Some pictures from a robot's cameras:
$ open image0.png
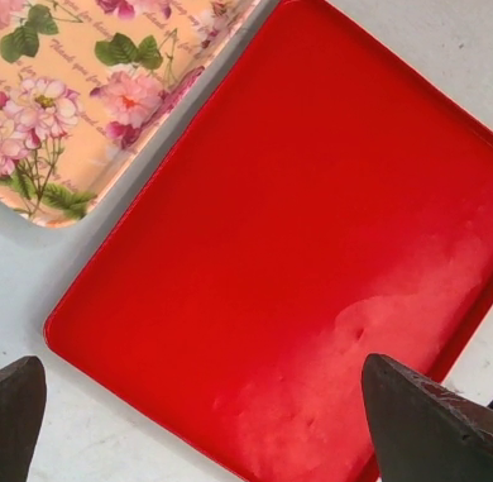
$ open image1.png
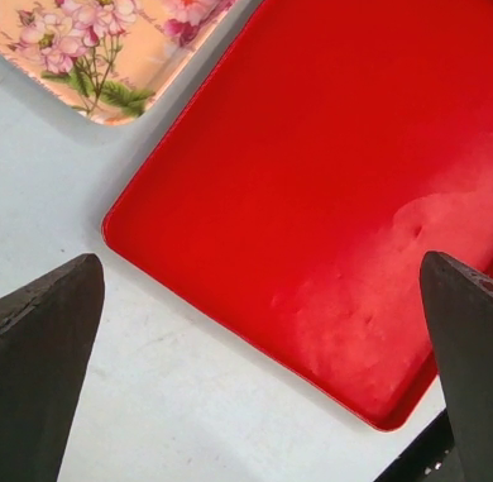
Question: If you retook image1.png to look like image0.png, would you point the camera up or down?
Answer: up

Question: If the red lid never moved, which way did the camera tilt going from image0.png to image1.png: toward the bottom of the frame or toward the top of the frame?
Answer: toward the bottom of the frame

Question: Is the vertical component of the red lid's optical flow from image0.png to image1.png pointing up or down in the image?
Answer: up

